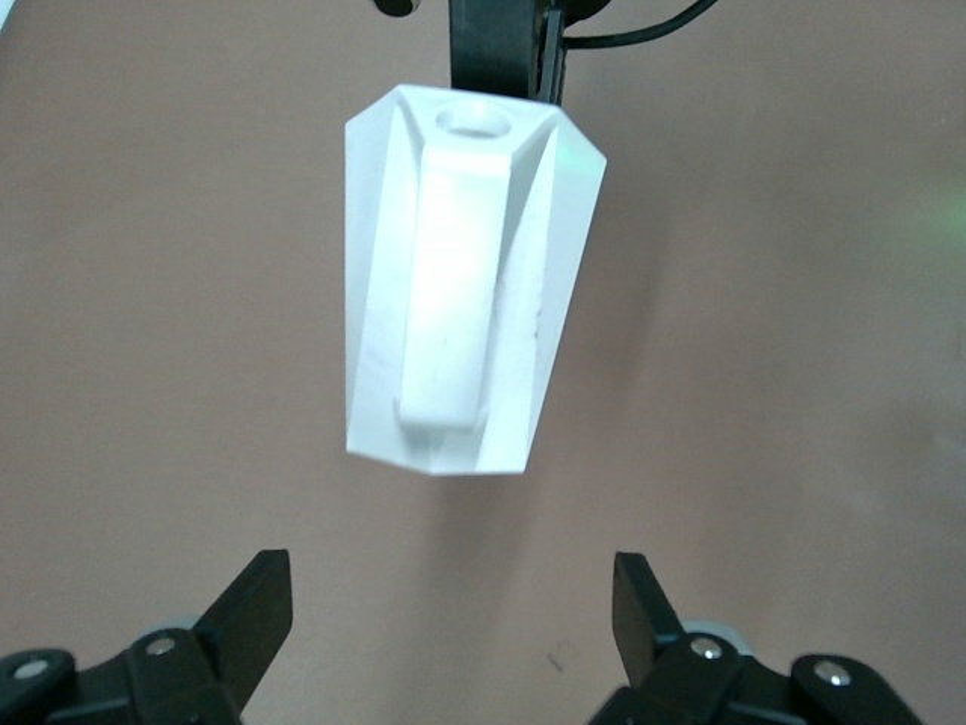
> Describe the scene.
A white, faceted object with a round recess near its top end is seen against a plain brownish surface. A black mechanical part and a cable are at the top of the view. Two black gripper fingers with metal screws reach in from the bottom corners.
> What move in the plane normal to the approach direction makes the tool tip face the spot at (459, 289) head-on, in inches?
right: 0.1, up: 3.3
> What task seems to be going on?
Handling or inserting a faceted part
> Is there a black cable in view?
Yes, at the top.
